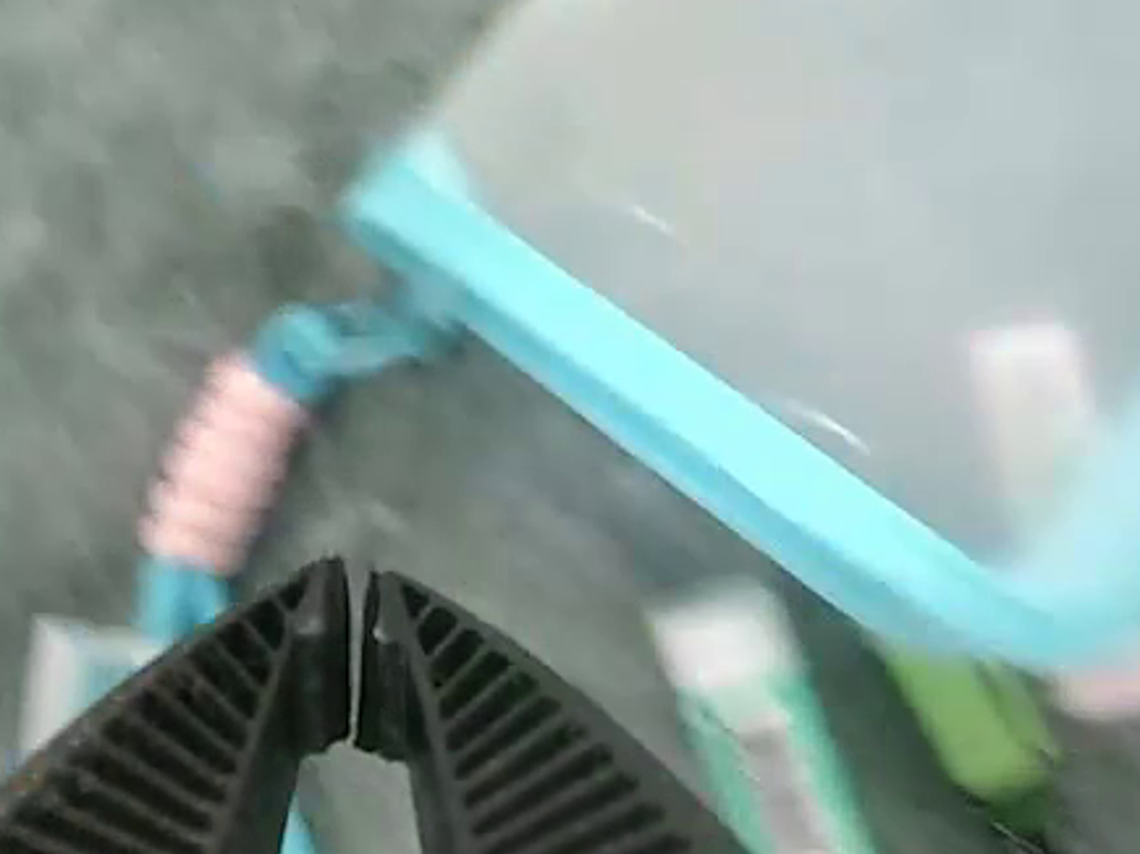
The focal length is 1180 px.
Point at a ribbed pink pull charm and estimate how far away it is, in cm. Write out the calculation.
Position in the image: (224, 467)
Opposite edges: (181, 561), (263, 380)
Apparent size = √((263 - 181)² + (561 - 380)²) = 199 px
Actual size ≈ 3.3 cm
Distance from the camera = focal length × actual size / apparent size = 1180 × 3.3 / 199 = 19.6 cm
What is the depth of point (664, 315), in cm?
19.7
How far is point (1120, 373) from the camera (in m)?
0.195
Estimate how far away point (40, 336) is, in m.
0.198
